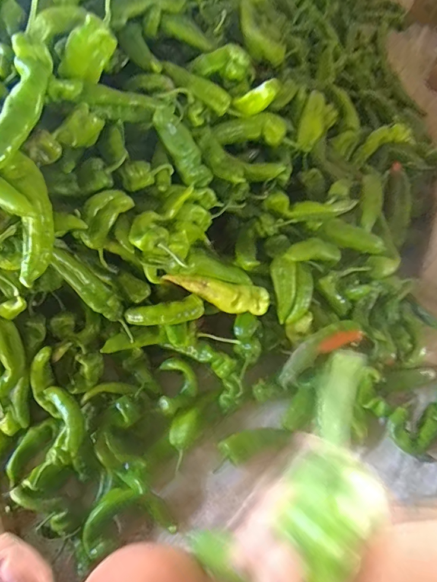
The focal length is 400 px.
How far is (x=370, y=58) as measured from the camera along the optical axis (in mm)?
1337

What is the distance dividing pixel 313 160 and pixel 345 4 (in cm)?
104.4

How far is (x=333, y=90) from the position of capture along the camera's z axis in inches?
37.25

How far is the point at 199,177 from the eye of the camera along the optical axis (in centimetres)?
71.0

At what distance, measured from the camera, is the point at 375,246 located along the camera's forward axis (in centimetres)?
76.5

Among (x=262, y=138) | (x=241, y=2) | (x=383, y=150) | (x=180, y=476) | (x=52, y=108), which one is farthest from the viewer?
(x=383, y=150)

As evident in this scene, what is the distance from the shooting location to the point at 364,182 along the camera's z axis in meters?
0.84

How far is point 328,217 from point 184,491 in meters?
0.56

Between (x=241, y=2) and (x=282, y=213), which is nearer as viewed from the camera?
(x=282, y=213)

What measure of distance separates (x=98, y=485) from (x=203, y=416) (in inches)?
8.33

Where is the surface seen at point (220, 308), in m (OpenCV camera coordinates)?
(0.004, 0.031, 0.726)

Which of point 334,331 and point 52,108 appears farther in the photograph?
point 334,331

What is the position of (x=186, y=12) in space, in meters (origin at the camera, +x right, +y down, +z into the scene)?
(-0.060, -0.531, 0.768)

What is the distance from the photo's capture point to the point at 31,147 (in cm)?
56.8

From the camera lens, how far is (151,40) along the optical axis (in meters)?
0.78

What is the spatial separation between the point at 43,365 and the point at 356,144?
2.690ft

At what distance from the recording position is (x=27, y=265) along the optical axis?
532 millimetres

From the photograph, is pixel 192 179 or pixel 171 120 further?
pixel 192 179

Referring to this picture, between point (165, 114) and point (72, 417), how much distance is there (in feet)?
1.66

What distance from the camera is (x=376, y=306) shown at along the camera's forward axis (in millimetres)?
842

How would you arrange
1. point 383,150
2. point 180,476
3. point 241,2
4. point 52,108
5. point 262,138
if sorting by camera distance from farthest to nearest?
point 383,150, point 241,2, point 262,138, point 180,476, point 52,108

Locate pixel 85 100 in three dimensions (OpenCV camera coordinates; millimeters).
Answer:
(-197, -282, 596)

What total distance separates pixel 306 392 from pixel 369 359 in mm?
136
